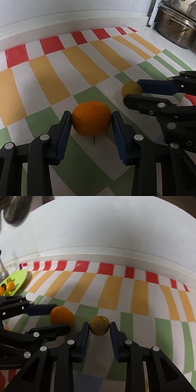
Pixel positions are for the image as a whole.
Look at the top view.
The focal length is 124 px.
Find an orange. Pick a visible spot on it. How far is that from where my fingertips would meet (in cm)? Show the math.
Where the fingertips would meet: pixel (91, 115), depth ≈ 13.1 cm
Orange: pixel (91, 118), depth ≈ 10.5 cm
Ahead = object depth - fingertip depth = 10.5 - 13.1 = -2.6 cm
Right of the fingertips ≈ 0.0 cm
Down from the fingertips ≈ -0.3 cm
Straight-line distance = sqrt(ahead^2 + right^2 + down^2) = sqrt((-2.6)^2 + 0.0^2 + (-0.3)^2) = 2.6 cm
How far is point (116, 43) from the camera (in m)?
0.291
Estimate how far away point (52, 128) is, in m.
0.089
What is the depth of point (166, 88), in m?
0.130
